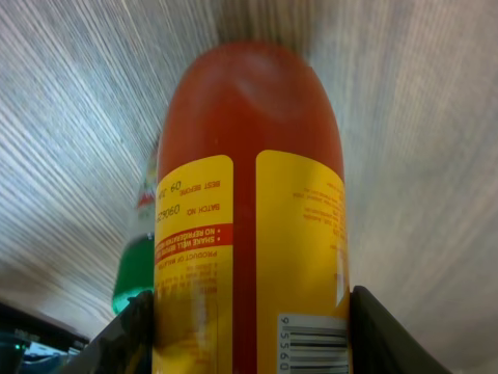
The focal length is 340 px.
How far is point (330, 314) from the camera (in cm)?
8.0
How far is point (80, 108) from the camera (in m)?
0.162
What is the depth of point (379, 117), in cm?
16.9
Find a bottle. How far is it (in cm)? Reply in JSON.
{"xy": [252, 296], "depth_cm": 7.5}
